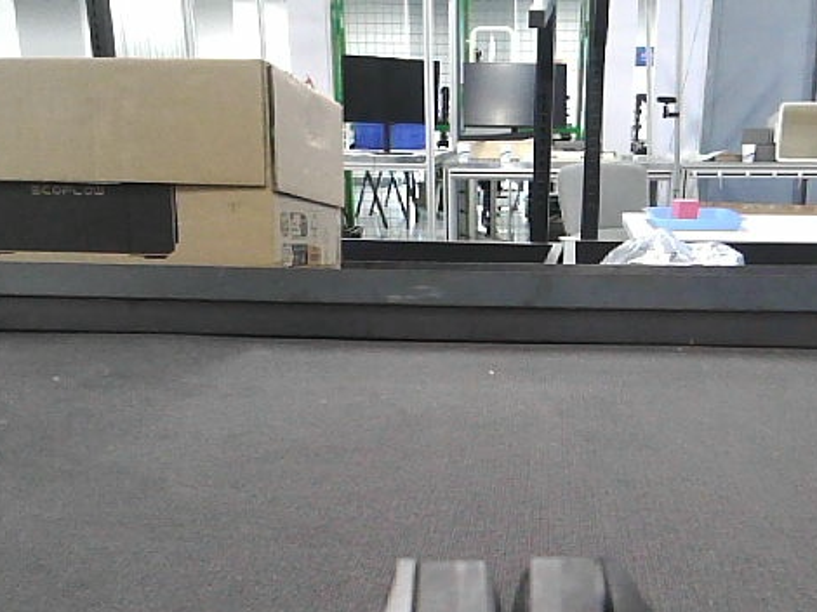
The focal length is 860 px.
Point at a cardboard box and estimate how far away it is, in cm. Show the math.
Position in the image: (86, 157)
Edge pixels: (146, 59), (146, 258)
Size in the image = 258 − 59 = 199 px
Actual size ≈ 21.3 cm
Depth = focal length × actual size ÷ size in the image = 860 × 21.3 ÷ 199 = 92.1 cm
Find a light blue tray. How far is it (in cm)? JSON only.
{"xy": [701, 221], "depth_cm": 216.6}
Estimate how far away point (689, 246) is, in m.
1.646
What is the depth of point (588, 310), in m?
0.927
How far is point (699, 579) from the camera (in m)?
0.447
